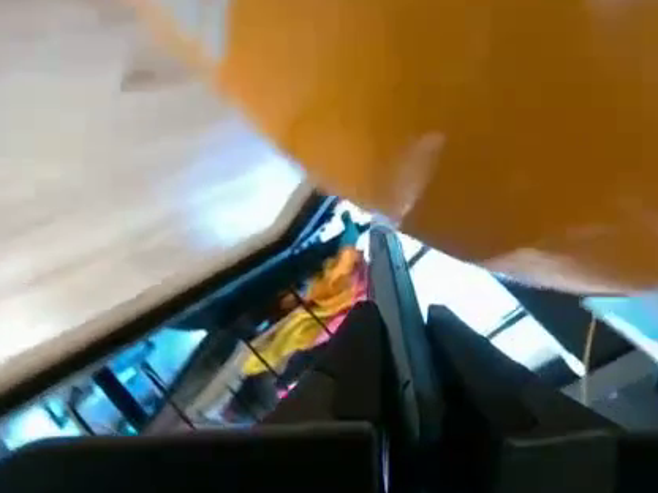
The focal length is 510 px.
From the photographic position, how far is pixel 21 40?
201 millimetres

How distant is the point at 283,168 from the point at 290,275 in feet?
2.514

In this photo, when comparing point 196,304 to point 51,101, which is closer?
point 51,101

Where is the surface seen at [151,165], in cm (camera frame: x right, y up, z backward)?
(-11.4, 5.3, -33.7)

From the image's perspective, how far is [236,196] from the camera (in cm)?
48.8

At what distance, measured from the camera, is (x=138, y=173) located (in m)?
0.333

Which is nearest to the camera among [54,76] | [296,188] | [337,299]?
[54,76]

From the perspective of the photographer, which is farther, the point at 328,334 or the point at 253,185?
the point at 328,334

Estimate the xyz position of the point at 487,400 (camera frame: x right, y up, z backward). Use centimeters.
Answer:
(2.1, -2.0, -6.6)

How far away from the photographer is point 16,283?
332 mm

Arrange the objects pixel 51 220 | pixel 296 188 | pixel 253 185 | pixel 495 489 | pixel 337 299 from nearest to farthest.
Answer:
pixel 495 489 < pixel 51 220 < pixel 253 185 < pixel 296 188 < pixel 337 299

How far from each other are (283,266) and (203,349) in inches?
11.39

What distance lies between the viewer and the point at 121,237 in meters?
0.387

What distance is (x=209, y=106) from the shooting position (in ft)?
1.095

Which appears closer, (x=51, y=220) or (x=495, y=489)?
(x=495, y=489)

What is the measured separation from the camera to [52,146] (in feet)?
0.851

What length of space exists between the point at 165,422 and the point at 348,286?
64.0 cm

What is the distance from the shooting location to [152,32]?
24.6cm

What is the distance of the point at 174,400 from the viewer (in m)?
1.332

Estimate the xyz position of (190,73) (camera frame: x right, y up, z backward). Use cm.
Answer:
(-7.7, 9.7, -29.1)

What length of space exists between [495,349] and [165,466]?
0.190 ft

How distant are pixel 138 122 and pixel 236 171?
0.511ft

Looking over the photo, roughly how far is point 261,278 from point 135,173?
0.925m
